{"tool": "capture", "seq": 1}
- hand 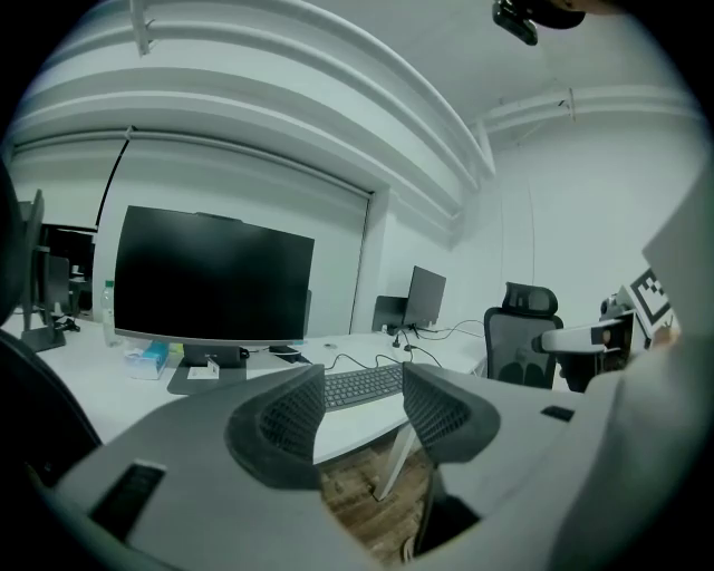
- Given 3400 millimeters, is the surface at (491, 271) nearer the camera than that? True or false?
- true
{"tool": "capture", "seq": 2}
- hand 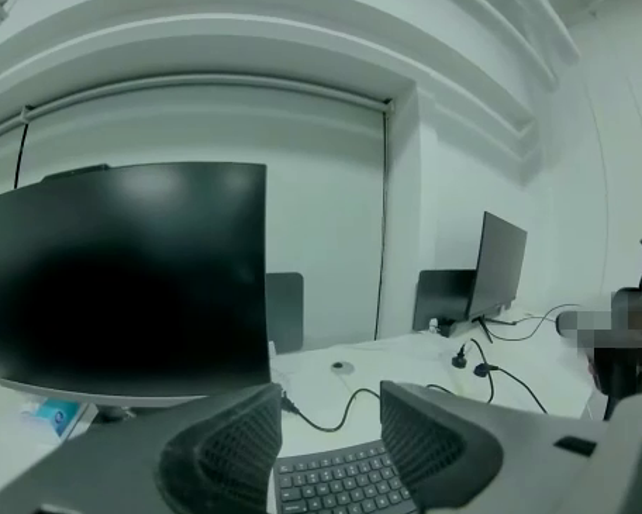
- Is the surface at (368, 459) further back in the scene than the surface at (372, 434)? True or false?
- false
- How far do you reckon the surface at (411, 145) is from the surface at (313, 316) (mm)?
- 813 millimeters
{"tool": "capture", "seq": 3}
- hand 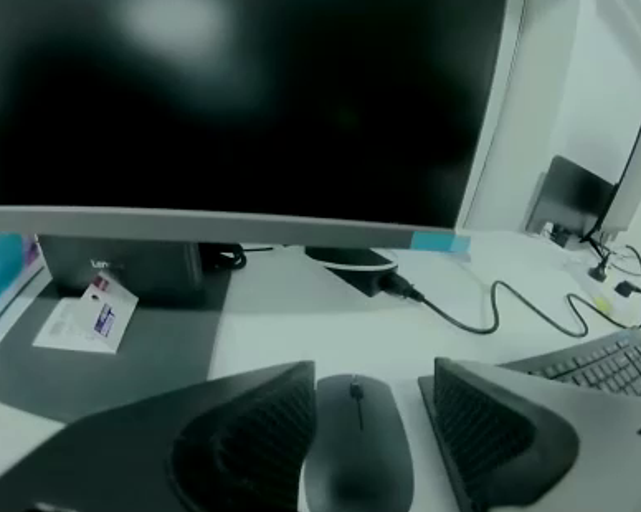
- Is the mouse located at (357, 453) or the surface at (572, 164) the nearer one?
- the mouse located at (357, 453)
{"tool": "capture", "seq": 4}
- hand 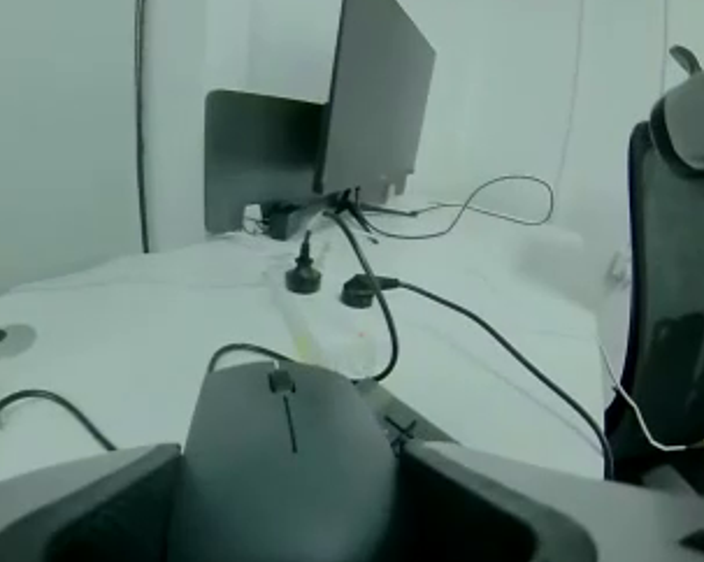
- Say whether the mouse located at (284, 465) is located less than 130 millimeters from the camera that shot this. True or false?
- true
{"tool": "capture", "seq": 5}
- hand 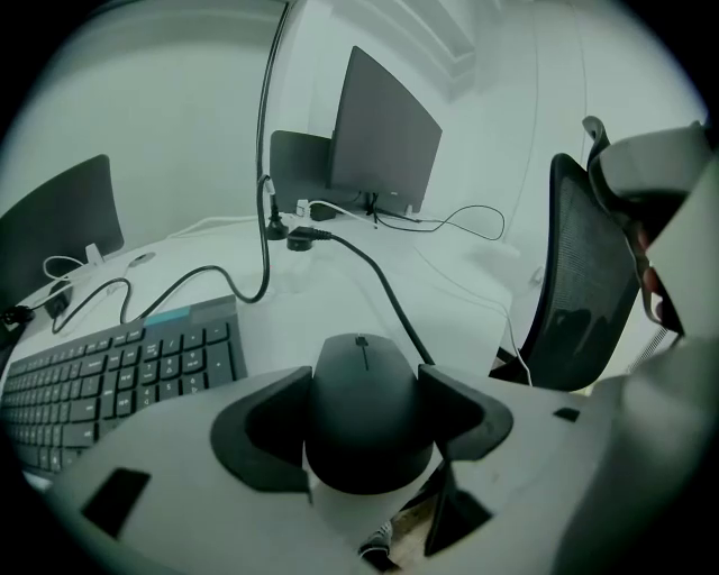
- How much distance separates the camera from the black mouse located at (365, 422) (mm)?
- 71 millimeters
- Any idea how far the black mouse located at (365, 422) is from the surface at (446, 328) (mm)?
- 140 millimeters
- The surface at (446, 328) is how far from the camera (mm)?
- 175 millimeters
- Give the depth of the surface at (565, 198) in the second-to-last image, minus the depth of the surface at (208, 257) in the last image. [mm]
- 949 millimeters
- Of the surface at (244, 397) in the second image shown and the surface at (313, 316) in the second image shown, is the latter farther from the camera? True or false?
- true
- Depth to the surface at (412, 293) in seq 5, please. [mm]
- 224 millimeters
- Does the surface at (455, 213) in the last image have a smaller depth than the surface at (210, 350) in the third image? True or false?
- false
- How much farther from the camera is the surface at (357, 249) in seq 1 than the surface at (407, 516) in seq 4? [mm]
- 1129 millimeters
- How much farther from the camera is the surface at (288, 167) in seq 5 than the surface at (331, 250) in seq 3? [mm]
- 66 millimeters
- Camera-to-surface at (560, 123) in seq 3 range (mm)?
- 433 millimeters
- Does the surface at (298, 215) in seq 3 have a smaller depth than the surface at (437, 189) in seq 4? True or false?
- true
